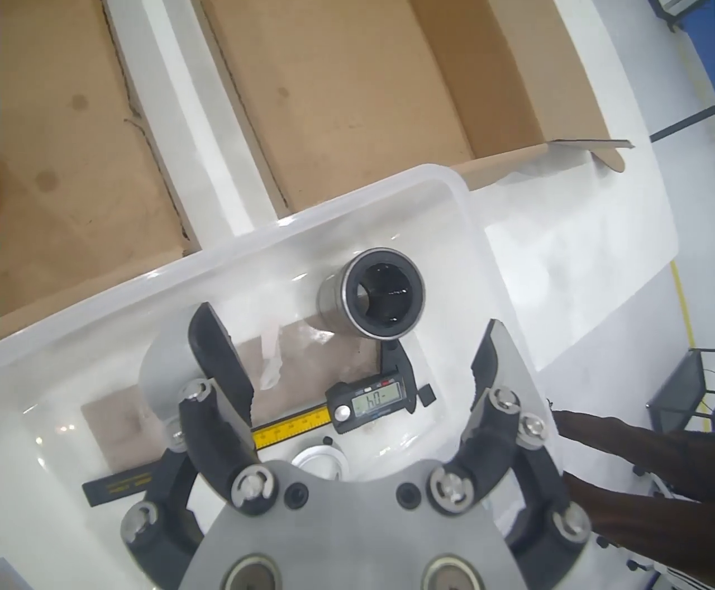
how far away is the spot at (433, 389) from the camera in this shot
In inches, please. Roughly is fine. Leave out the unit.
9

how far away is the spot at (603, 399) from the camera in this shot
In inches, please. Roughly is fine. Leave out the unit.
55

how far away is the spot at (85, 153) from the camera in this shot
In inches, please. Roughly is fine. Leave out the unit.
6

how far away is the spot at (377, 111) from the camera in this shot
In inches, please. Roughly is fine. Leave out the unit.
9

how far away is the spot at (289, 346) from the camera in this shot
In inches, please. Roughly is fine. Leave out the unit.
8

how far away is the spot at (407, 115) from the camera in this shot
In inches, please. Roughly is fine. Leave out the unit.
9

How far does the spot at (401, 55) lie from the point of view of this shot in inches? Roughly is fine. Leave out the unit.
9

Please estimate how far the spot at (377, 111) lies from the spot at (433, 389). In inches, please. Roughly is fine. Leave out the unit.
10

